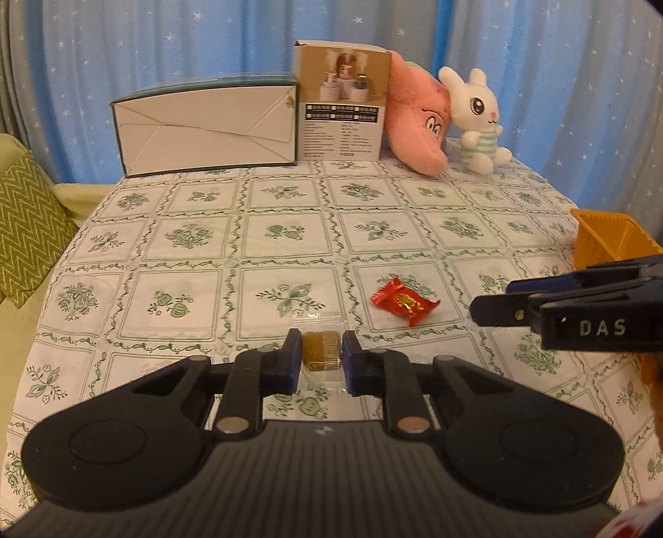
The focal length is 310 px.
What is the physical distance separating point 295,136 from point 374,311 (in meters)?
0.28

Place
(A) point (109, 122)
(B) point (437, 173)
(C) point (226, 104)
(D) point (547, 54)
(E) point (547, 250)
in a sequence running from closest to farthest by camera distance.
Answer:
(E) point (547, 250) < (C) point (226, 104) < (B) point (437, 173) < (D) point (547, 54) < (A) point (109, 122)

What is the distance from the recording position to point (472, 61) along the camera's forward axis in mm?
522

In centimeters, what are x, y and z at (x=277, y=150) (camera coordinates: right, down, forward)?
(-6.5, -15.7, 41.4)

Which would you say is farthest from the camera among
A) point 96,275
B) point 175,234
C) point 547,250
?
point 547,250

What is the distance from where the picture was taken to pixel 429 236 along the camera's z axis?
316 millimetres

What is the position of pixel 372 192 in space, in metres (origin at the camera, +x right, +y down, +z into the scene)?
(0.062, -0.088, 0.385)

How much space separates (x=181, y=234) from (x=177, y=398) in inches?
10.34

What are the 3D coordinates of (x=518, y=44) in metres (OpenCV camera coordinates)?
(0.480, -0.535, 0.504)

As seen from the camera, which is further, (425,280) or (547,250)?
(547,250)

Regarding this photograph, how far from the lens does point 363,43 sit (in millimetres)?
558

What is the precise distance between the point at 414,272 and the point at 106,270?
29.5 cm

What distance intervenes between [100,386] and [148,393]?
0.15 meters

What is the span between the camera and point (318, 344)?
0.14m

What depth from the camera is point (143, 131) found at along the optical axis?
13.97 inches

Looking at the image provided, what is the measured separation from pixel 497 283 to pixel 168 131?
0.45m

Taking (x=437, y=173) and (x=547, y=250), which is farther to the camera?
(x=437, y=173)

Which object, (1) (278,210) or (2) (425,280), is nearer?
(2) (425,280)

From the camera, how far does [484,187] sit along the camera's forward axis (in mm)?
435

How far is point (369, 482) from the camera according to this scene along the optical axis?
0.04 m

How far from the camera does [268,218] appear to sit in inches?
12.82

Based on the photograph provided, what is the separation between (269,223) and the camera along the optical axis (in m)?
0.32

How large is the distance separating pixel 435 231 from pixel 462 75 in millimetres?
480
